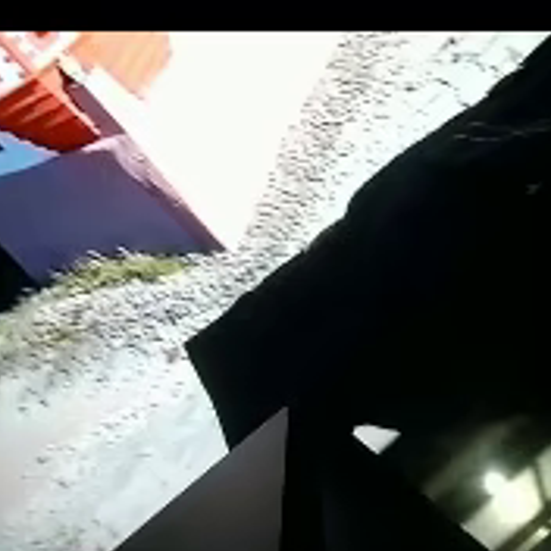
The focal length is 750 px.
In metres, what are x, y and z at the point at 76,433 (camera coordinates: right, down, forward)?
(-0.116, 0.092, 0.435)

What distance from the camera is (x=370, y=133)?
409mm

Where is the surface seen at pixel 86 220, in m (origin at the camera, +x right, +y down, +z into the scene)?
(-0.105, -0.030, 0.420)

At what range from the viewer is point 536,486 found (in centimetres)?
43.5

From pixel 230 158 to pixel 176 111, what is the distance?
0.038 metres

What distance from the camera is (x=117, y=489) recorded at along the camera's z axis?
0.441 metres

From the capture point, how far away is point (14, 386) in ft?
1.420

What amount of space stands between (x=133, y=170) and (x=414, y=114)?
15.5 cm

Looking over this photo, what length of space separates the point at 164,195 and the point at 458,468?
0.230 meters

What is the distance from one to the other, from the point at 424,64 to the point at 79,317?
9.25 inches

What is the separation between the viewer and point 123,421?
434 mm

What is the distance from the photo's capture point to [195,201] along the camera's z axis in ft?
1.351

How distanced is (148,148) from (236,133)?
0.158 ft

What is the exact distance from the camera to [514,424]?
42.9 cm

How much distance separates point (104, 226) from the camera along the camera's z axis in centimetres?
42.0

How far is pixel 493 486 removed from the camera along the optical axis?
1.429ft

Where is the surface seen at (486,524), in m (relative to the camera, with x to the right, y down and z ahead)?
(0.125, 0.147, 0.439)

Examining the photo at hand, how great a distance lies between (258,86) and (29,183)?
136 millimetres
